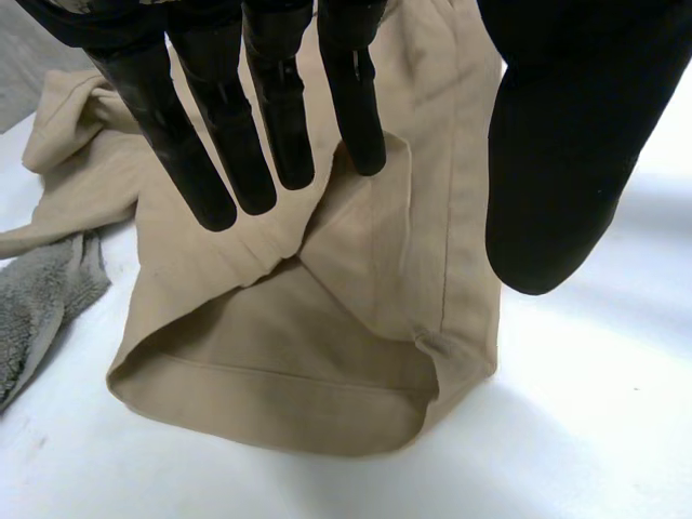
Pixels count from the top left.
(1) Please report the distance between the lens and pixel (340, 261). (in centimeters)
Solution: It's 23.8 cm away.
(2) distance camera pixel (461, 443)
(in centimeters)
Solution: Pixel (461, 443) sits about 17.0 cm away.
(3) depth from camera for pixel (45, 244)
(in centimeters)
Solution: It's about 31.5 cm away.
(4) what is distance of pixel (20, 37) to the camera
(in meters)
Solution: It's 0.625 m away.
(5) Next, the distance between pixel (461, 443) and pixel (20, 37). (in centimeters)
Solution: Somewhere around 80.9 cm.
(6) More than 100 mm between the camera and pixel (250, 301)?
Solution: Yes
